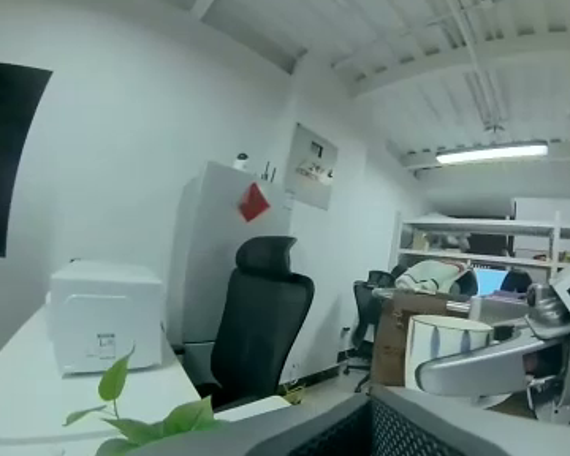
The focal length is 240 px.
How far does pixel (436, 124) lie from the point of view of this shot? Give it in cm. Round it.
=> 229 cm
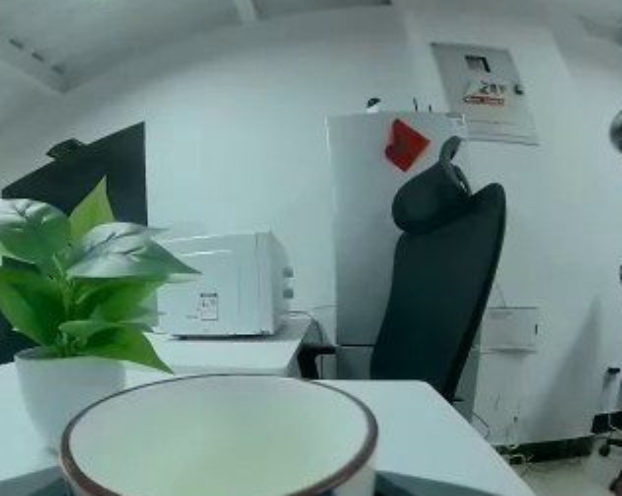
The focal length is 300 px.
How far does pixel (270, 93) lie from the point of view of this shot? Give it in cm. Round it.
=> 176 cm
